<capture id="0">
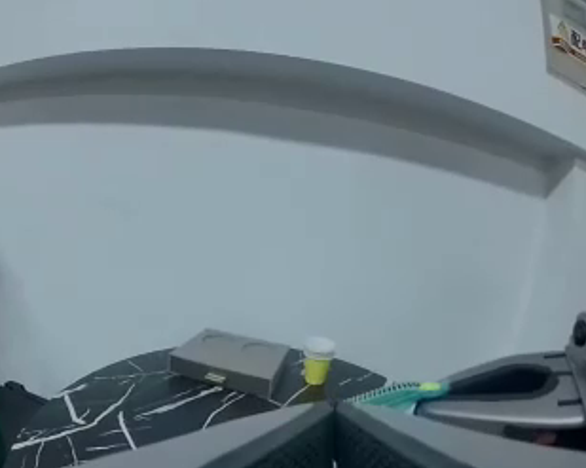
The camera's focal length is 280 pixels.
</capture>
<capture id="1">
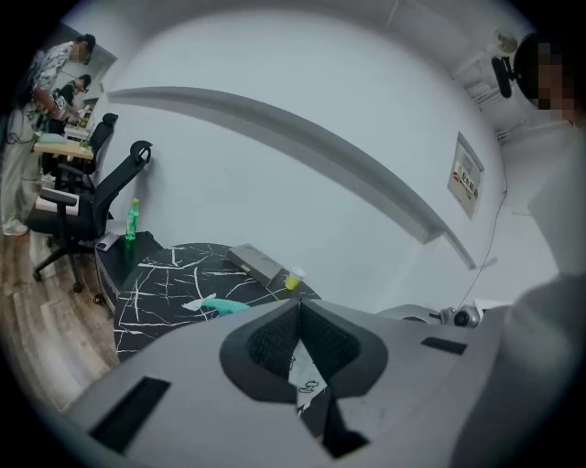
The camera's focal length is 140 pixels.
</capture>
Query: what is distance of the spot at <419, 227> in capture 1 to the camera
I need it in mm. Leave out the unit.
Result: 758
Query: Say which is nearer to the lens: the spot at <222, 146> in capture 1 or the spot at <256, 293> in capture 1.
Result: spot at <256, 293> in capture 1
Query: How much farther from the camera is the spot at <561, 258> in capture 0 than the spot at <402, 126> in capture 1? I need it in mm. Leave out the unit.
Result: 165
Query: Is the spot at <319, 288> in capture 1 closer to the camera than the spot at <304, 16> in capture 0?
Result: no
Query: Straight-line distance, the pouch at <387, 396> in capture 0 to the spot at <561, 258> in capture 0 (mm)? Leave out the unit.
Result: 960
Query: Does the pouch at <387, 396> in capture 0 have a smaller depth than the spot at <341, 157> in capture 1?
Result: yes
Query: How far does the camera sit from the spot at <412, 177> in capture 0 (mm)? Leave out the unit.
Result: 783
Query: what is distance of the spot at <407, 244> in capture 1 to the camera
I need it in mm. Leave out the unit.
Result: 777
